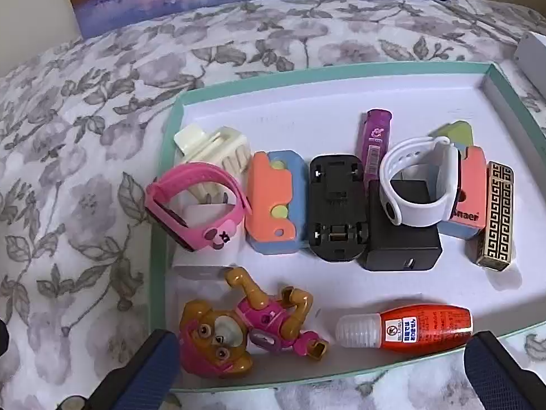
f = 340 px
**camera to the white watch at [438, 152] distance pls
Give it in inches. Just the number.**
7.8

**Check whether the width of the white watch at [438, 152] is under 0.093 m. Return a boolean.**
True

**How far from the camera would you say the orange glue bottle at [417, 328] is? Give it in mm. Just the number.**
173

